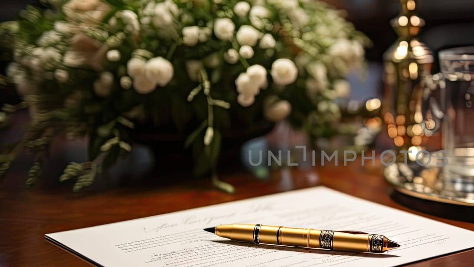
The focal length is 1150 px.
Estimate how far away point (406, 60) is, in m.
1.096
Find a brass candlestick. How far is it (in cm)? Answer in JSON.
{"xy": [405, 70], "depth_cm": 109.9}
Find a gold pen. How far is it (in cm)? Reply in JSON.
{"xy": [305, 238], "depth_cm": 82.2}
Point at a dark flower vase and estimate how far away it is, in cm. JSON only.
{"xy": [184, 156], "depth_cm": 107.8}
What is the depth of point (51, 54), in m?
1.032
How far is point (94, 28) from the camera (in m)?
1.022
